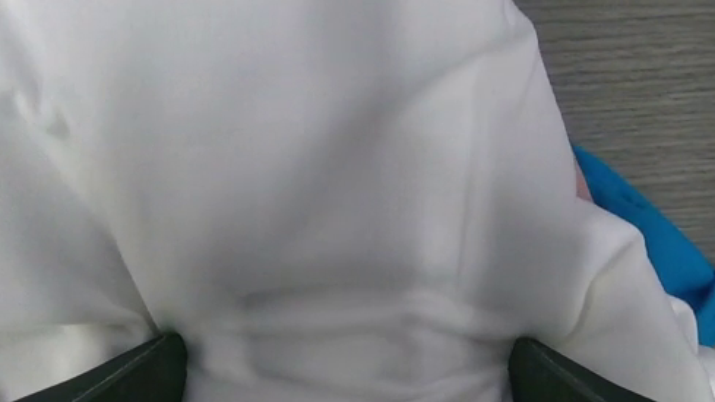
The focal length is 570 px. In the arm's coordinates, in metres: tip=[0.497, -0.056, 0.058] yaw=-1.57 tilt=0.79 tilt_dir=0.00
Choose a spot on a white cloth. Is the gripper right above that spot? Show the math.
White cloth: at (284, 151)
Spot straight below the gripper: (342, 355)
Offset right in the picture ≈ -0.012 m
Offset up in the picture ≈ 0.048 m
Picture right, in the arm's axes = (cos(yaw), sin(yaw)) = (cos(-1.57), sin(-1.57)) = (0.001, -1.000)
Picture up, in the arm's axes = (-sin(yaw), cos(yaw)) = (1.000, 0.001)
Move = offset right × picture right + offset up × picture up = -0.012 × (0.001, -1.000) + 0.048 × (1.000, 0.001) = (0.048, 0.012) m
New position = tip + move = (0.497, -0.056) + (0.048, 0.012) = (0.545, -0.044) m
Distance to move = √(0.048² + 0.012²) = 0.049 m
Lined up (within 0.02 m)? 0.049 ≥ 0.02, so no
